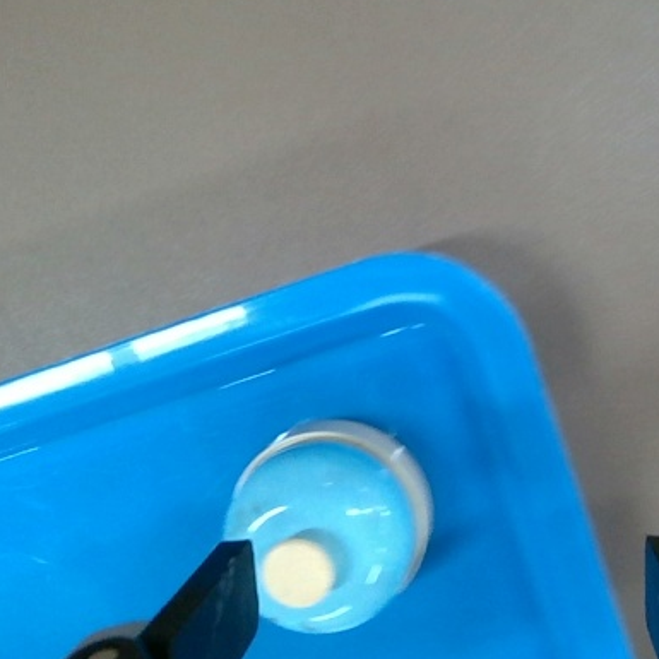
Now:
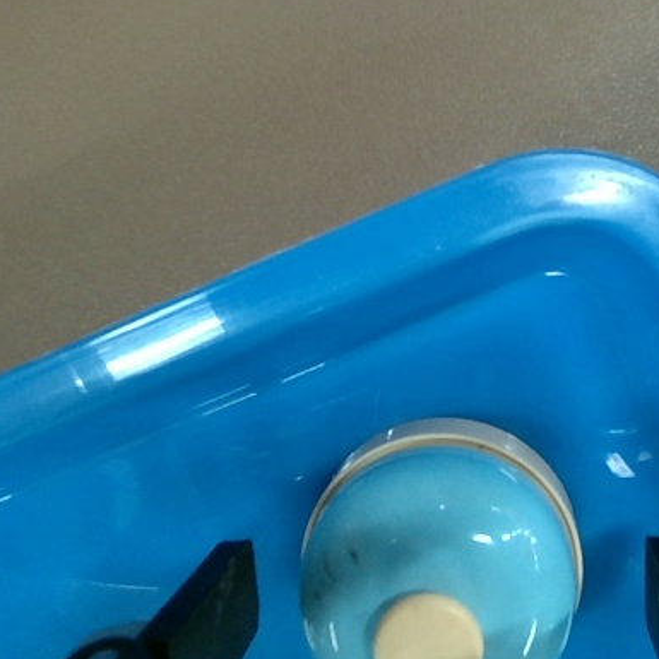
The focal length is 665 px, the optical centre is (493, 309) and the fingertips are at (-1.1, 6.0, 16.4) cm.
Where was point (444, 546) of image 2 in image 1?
[319, 509]
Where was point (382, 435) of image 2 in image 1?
[300, 424]
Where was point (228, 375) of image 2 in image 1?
[196, 377]
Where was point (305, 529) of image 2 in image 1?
[237, 489]
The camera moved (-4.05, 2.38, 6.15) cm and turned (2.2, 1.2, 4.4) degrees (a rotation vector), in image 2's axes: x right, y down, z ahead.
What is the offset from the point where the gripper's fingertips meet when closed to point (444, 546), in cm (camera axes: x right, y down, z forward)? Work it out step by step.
In image 1: (319, 509)
Lens distortion: small
With the camera's turn undone = (319, 509) rotated by (-2.2, -1.2, -4.4) degrees = (319, 552)
Shift in x = 319 - 444 = -125 px
Pixels from centre = 319 - 493 = -174 px
Depth = (focal length * move right - pixels from centre * move ahead) / shift = (665 * (-4.05) - (-174) * 6.15) / (-125) = (-2693.25 - (-1070.1)) / (-125) = -1623.15 / (-125) = 13.0 cm
Right of the camera = (x - centre x) * depth / focal length = (444 - 493) * 13.0 / 665 = -1.0 cm
Down from the camera = (y - centre y) * depth / focal length = (546 - 309) * 13.0 / 665 = 4.6 cm
Offset = (right, down, depth) - fingertips = (-1.0, 4.6, 13.0) - (-1.1, 6.0, 16.4) = (0.1, -1.4, -3.4) cm
Would closing now pinch that exact spot? maybe
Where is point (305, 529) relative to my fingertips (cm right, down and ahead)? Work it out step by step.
In image 1: (237, 489)
Lens distortion: small
With the camera's turn undone = (237, 489) rotated by (-2.2, -1.2, -4.4) degrees = (234, 538)
Shift in x = 234 - 305 = -71 px
Pixels from centre = 234 - 493 = -259 px
Depth = (focal length * move right - pixels from centre * move ahead) / shift = (665 * (-4.05) - (-259) * 6.15) / (-71) = (-2693.25 - (-1592.85)) / (-71) = -1100.4 / (-71) = 15.5 cm
Right of the camera = (x - centre x) * depth / focal length = (305 - 493) * 15.5 / 665 = -4.4 cm
Down from the camera = (y - centre y) * depth / focal length = (529 - 309) * 15.5 / 665 = 5.1 cm
Offset = (right, down, depth) - fingertips = (-4.4, 5.1, 15.5) - (-1.1, 6.0, 16.4) = (-3.3, -0.9, -0.9) cm
Would closing now pinch that exact spot? maybe
